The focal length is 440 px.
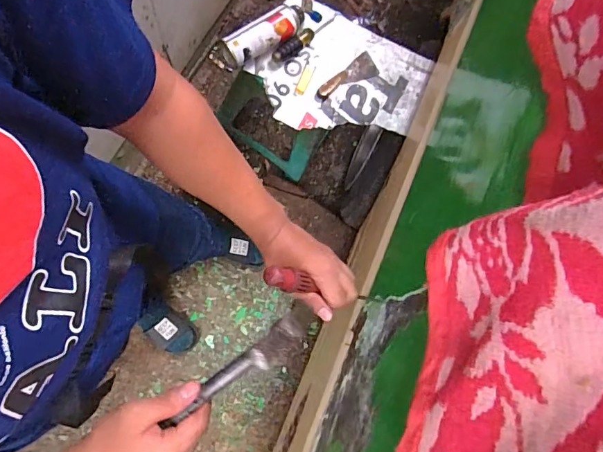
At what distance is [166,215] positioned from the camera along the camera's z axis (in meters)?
0.657

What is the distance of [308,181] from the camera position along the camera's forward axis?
1.415m

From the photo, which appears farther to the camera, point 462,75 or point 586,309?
point 462,75

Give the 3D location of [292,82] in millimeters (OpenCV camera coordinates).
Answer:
(-25, -310, 926)

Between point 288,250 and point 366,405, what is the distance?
0.668 ft

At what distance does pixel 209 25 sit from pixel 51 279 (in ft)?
3.621

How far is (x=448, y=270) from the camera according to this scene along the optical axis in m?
0.378

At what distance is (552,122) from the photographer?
40.9 cm

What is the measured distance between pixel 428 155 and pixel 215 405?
882 millimetres

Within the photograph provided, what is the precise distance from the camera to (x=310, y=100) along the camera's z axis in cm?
92.8

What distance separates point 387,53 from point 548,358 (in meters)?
0.814

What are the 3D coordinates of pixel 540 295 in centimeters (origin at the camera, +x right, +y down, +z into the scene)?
(14.1, 4.0, 29.5)

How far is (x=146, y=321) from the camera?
121.0 centimetres

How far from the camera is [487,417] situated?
33.9 cm

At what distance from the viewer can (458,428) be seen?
35.7 cm

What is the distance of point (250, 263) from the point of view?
4.264ft

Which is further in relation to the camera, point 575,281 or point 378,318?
point 378,318

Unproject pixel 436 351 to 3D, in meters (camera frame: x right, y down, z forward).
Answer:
(0.106, 0.100, 0.391)

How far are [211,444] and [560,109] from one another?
46.89 inches

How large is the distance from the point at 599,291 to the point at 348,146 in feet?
3.730

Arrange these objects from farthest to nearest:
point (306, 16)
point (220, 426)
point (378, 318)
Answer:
point (220, 426)
point (306, 16)
point (378, 318)

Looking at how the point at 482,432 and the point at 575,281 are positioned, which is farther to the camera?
the point at 482,432

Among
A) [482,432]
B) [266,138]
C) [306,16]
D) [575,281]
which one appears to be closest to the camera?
[575,281]
